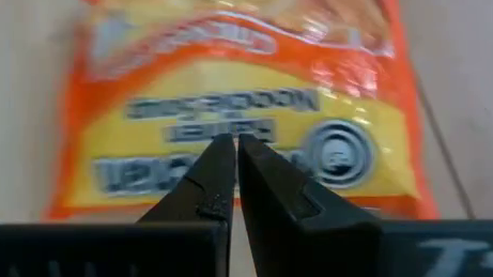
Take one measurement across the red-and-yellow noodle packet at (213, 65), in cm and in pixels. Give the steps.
Actual span ≈ 12.5 cm
Opposite edges: (74, 65), (410, 66)
Span in pixels = √((410 − 74)² + (66 − 65)²) = 336 px
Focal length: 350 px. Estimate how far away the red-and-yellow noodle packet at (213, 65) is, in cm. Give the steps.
Depth = focal length × actual span / span in pixels = 350 × 12.5 / 336 = 13.0 cm
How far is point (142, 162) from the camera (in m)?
0.116
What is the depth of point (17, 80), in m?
0.185
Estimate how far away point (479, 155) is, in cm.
12.5
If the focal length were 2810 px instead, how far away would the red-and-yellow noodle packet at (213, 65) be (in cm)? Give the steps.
Depth = focal length × actual span / span in pixels = 2810 × 12.5 / 336 = 104.5 cm
